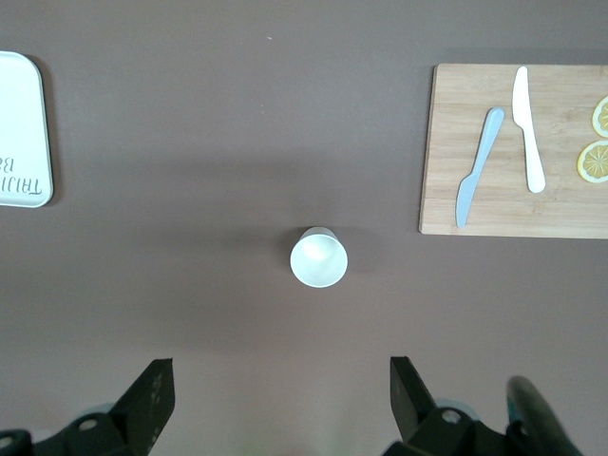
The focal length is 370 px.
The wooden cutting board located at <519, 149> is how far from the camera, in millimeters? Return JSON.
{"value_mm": 517}

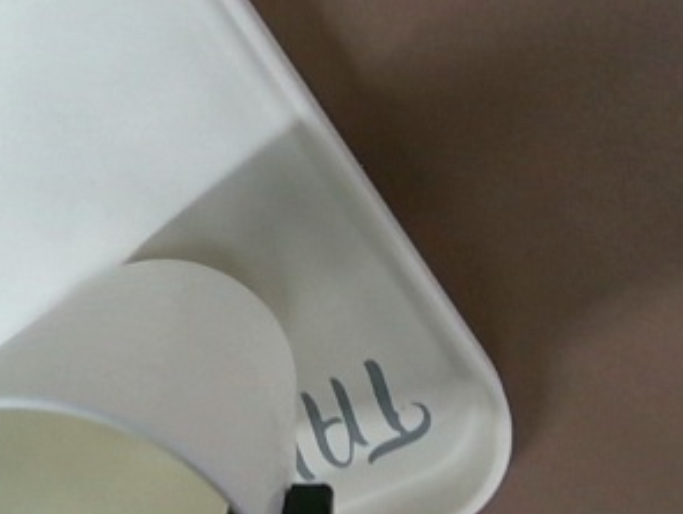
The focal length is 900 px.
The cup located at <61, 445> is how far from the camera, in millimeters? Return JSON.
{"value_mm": 201}

